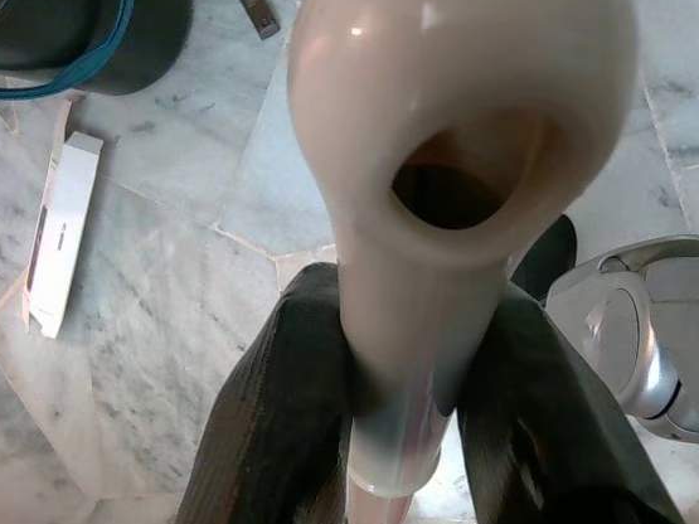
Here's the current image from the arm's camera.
In this picture, how far from the camera is the flat white box at [61, 232]?
Roughly 32.4 inches.

When you look at this photo, can you tell me which of the two, pixel [29, 522] or pixel [683, 382], is positioned farther away from the camera that took it?
Pixel [29, 522].

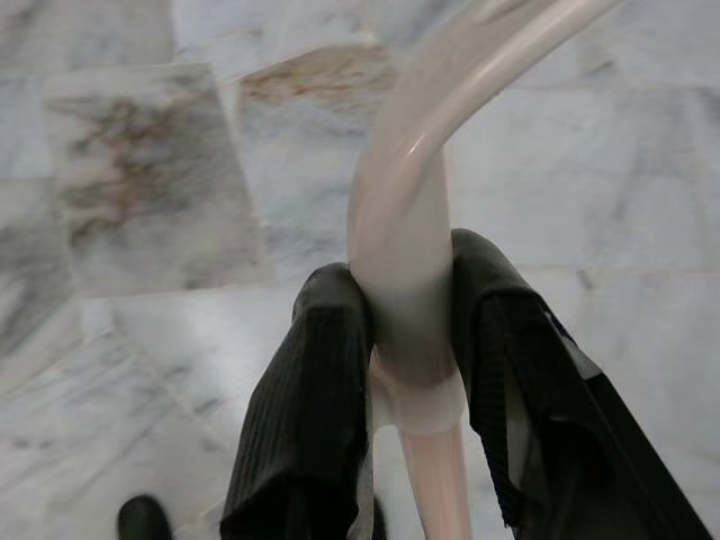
In this picture, how far from the camera is the curved pale pink handle at [411, 181]?
Roughly 2.7 inches.

When you look at this photo, can you tell me which of the two, pixel [107, 515] or pixel [557, 218], is positioned farther away from the camera that took it?
Pixel [557, 218].

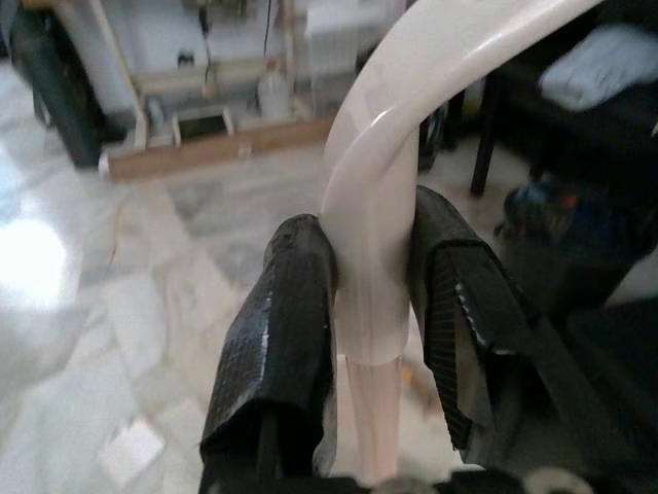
In this picture, how far from the camera is pixel [68, 404]?
Roughly 37.4 inches.

When you look at this photo, can you tell me which of the two, pixel [615, 141] or the curved dustpan handle at [385, 197], is positioned farther away from the camera that took it?
Pixel [615, 141].

